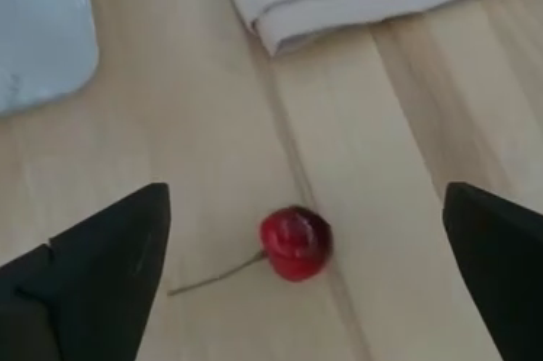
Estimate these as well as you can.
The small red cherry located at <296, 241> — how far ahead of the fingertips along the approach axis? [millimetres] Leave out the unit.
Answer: 31
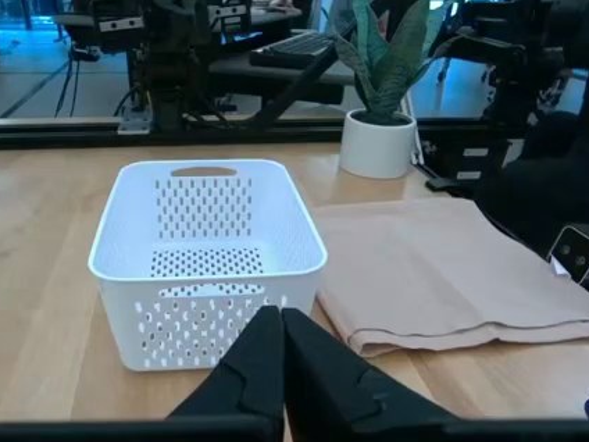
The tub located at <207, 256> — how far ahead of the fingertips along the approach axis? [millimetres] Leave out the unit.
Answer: 300
